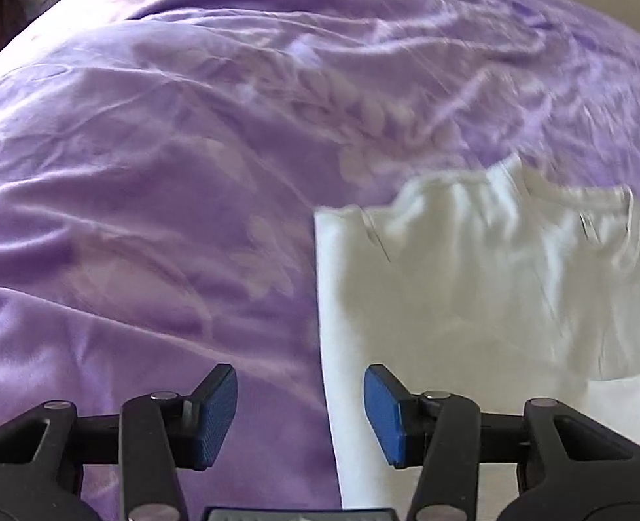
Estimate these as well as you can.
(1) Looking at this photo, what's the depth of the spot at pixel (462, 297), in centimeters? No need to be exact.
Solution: 32 centimeters
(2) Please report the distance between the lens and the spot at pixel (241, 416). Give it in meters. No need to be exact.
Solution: 0.22 meters
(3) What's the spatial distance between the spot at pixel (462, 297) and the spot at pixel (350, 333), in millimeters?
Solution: 96 millimeters
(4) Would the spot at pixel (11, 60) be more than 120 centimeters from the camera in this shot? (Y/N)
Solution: N
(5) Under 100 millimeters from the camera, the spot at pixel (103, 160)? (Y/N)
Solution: N
